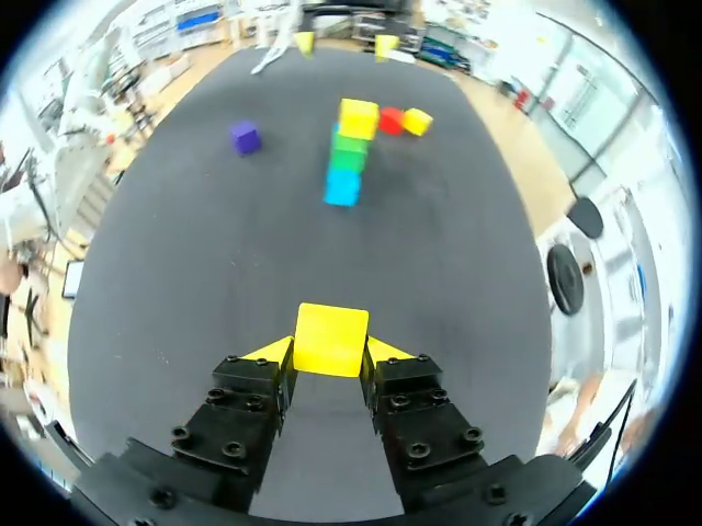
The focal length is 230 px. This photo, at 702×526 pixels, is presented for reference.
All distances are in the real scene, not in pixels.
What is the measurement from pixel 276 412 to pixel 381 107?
1.426 ft

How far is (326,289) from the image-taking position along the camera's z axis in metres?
0.211

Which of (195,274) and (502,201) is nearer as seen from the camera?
(195,274)

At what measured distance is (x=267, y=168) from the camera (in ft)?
0.855

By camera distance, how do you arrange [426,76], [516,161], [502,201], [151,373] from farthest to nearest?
[516,161]
[426,76]
[502,201]
[151,373]

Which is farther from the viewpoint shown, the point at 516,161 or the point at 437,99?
the point at 516,161

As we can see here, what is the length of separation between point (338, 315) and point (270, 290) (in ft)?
0.397

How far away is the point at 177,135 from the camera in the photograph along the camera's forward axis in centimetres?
27.7

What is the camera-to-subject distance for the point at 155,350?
164mm

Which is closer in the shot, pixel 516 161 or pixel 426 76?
pixel 426 76

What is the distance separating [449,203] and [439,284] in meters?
0.115

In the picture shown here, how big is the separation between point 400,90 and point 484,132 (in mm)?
203

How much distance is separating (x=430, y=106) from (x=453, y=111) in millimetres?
66

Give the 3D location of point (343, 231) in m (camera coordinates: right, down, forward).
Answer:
(0.009, -0.023, 0.237)

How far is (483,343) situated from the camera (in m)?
0.204

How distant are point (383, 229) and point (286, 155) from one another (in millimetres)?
154

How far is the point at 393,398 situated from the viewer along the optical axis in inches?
2.54

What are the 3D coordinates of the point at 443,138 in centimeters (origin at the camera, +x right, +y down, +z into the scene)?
(18.7, -20.0, 33.3)

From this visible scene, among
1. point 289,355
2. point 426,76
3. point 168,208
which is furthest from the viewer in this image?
point 426,76

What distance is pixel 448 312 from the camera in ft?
0.703

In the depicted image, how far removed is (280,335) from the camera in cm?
19.0

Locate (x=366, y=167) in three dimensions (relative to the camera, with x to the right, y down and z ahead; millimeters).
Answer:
(40, -111, 278)

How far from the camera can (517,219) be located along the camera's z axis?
0.931ft
